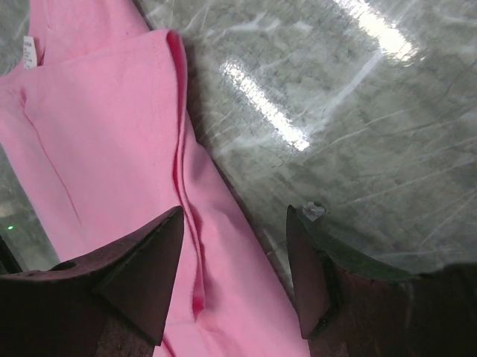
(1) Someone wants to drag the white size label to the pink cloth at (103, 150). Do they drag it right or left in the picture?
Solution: Right
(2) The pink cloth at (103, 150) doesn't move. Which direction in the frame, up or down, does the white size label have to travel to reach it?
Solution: Down
